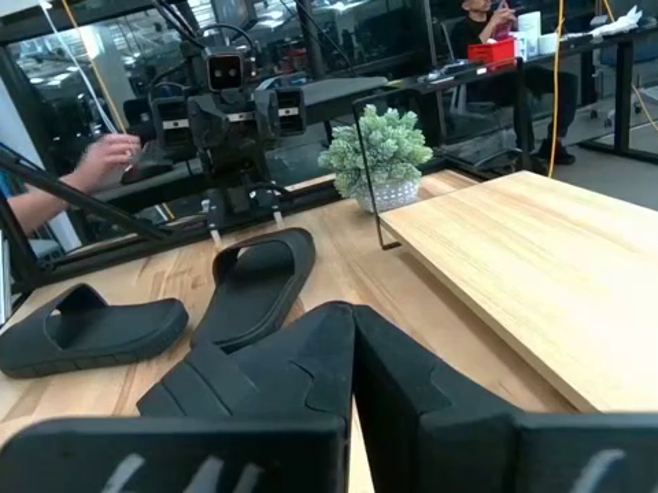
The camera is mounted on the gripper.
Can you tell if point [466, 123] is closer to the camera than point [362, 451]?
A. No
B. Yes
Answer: A. No
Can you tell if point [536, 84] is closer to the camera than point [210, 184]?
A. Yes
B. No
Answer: B. No
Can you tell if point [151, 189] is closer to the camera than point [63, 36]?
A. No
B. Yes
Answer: B. Yes
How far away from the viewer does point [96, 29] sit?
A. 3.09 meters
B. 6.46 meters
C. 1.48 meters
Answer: A. 3.09 meters
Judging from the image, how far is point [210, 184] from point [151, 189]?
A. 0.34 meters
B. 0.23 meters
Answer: A. 0.34 meters
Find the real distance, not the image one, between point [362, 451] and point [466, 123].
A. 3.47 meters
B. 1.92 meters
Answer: A. 3.47 meters
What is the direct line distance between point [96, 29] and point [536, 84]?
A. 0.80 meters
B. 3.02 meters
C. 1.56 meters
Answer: B. 3.02 meters
